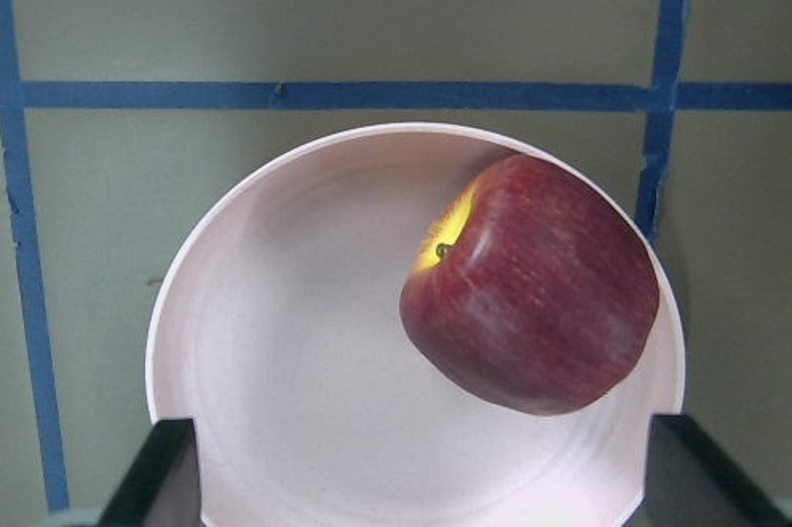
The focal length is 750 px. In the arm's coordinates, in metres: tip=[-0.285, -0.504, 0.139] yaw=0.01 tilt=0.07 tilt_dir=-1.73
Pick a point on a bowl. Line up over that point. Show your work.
Bowl: at (376, 487)
Going straight down, the gripper lands at: (410, 311)
Error right in the picture ~ -0.013 m
Error up in the picture ~ -0.098 m
Picture right, in the arm's axes = (cos(yaw), sin(yaw)) = (cos(0.01), sin(0.01)) = (1.000, 0.010)
Picture up, in the arm's axes = (-sin(yaw), cos(yaw)) = (-0.010, 1.000)
Move = error right * picture right + error up * picture up = -0.013 * (1.000, 0.010) + (-0.098) * (-0.010, 1.000) = (-0.012, -0.098) m
Goal = tip + move = (-0.285, -0.504) + (-0.012, -0.098) = (-0.297, -0.602) m
Distance to move = sqrt((-0.012)**2 + (-0.098)**2) = 0.099 m
Already lined up (within 0.02 m)? 0.099 >= 0.02, so no
